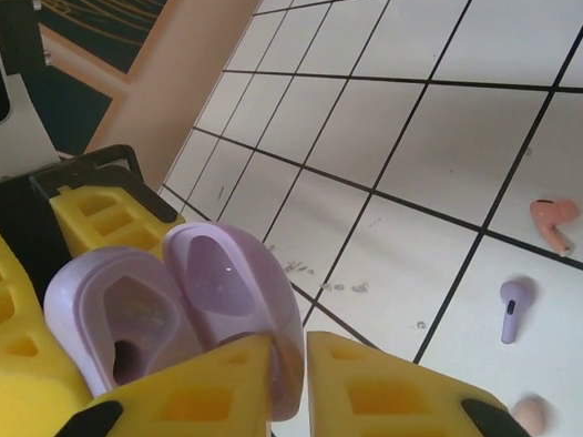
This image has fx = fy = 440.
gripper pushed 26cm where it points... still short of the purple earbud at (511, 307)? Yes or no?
no

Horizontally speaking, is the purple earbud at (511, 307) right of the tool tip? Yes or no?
yes

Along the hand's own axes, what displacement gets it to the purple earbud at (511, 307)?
11.8cm to the right, then 8.2cm down, then 10.9cm forward

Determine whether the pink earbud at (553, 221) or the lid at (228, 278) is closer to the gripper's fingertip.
the lid

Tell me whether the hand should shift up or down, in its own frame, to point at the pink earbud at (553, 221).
down

